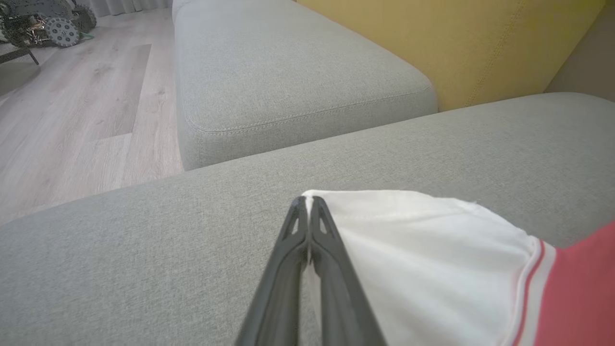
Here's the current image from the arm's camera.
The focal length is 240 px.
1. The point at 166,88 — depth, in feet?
4.0
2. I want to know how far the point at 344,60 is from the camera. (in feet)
1.7
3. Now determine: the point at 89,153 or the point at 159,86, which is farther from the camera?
point at 159,86
